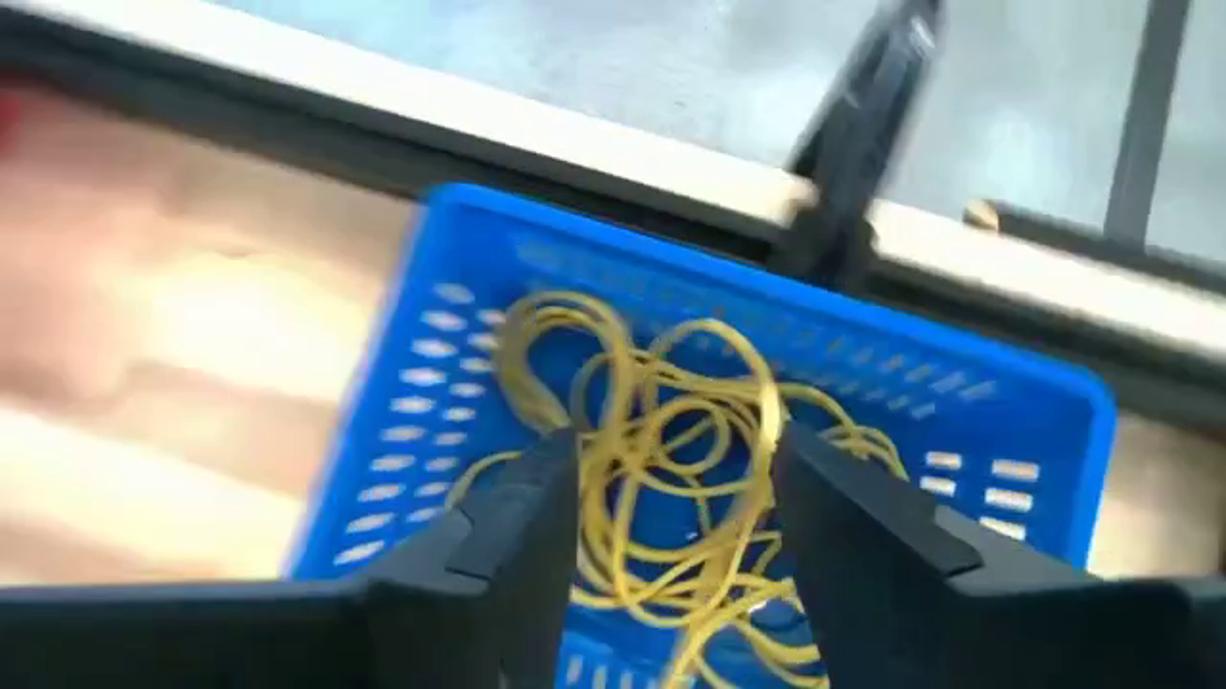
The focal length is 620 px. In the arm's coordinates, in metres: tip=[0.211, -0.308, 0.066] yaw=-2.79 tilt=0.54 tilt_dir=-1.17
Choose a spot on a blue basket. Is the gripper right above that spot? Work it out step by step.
Blue basket: pixel (728, 477)
Where the gripper would land: (669, 454)
Offset right in the picture ≈ 0.016 m
Offset up in the picture ≈ -0.006 m
Picture right, in the arm's axes = (cos(yaw), sin(yaw)) = (cos(-2.79), sin(-2.79)) = (-0.939, -0.344)
Picture up, in the arm's axes = (-sin(yaw), cos(yaw)) = (0.344, -0.939)
Move = offset right × picture right + offset up × picture up = 0.016 × (-0.939, -0.344) + (-0.006) × (0.344, -0.939) = (-0.017, 0.000) m
Goal = tip + move = (0.211, -0.308) + (-0.017, 0.000) = (0.194, -0.308) m
Distance to move = √((-0.017)² + 0.000²) = 0.017 m
Lined up (within 0.02 m)? 0.017 < 0.02, so yes
